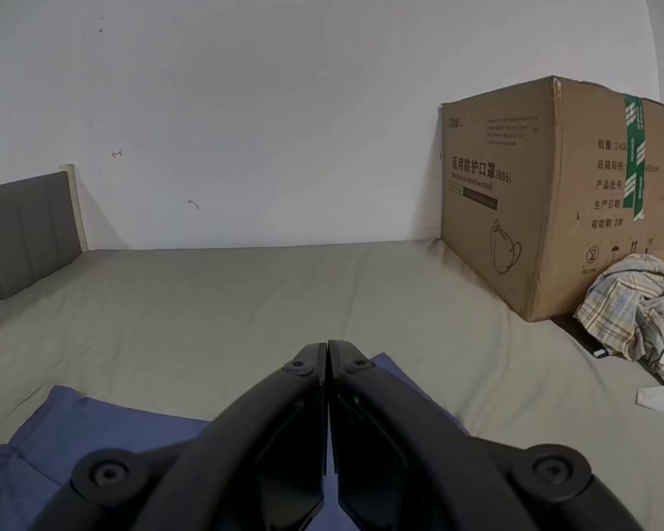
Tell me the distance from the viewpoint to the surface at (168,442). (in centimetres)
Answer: Around 35 centimetres.
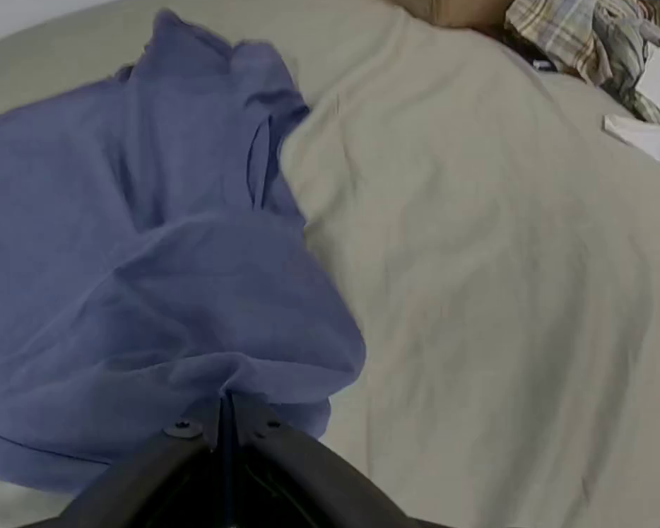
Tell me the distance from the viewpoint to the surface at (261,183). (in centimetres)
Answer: Around 27 centimetres.
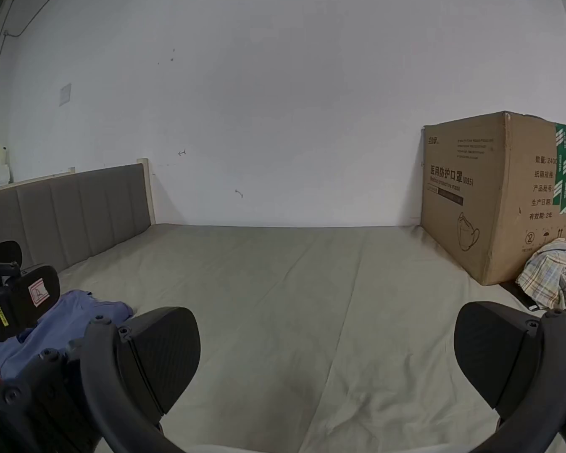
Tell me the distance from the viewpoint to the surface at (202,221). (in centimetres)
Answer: Around 130 centimetres.
